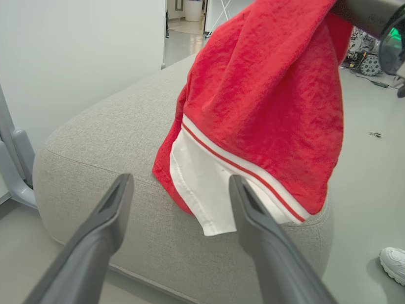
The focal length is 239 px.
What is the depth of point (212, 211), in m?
0.270
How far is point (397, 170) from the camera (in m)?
1.077
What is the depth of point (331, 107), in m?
0.185
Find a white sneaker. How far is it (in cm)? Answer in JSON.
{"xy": [395, 265], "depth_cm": 60.4}
